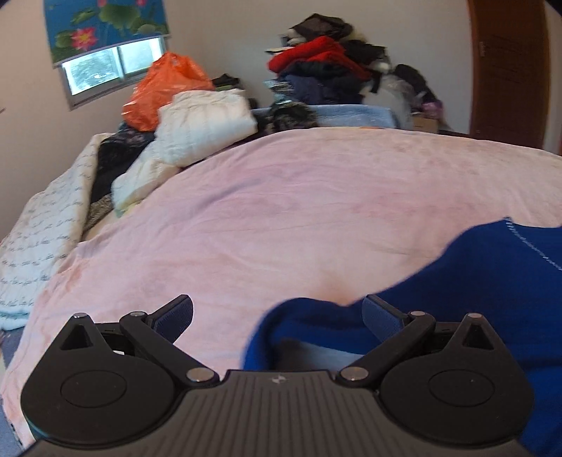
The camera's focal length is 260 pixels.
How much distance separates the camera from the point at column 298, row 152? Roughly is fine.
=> Somewhere near 0.61 meters.
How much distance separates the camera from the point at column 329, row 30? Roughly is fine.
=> Somewhere near 1.41 meters.
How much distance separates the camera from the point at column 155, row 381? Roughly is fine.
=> Somewhere near 0.05 meters.
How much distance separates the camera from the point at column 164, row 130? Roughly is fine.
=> Somewhere near 0.68 meters.
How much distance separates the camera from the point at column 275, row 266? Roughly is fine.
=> Somewhere near 0.34 meters.
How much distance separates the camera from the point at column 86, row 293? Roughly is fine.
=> Somewhere near 0.35 meters.
